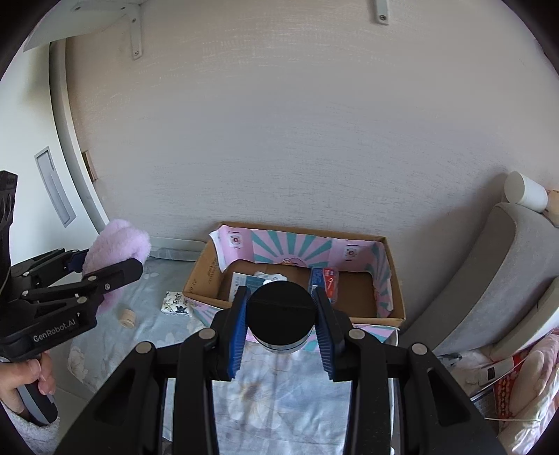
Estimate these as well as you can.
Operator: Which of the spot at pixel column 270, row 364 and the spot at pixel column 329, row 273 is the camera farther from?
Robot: The spot at pixel column 329, row 273
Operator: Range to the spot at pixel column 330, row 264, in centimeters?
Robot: About 39.0 centimeters
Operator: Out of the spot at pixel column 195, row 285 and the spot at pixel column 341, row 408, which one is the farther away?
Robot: The spot at pixel column 195, row 285
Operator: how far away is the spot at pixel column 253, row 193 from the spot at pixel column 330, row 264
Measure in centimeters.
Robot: About 19.2 centimeters
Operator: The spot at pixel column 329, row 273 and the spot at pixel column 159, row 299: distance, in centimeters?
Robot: About 33.3 centimeters
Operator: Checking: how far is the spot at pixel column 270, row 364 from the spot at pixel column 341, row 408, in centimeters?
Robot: About 13.2 centimeters
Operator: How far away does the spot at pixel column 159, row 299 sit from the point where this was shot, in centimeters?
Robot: About 36.1 centimeters
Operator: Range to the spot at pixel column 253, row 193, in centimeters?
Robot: About 33.7 centimeters
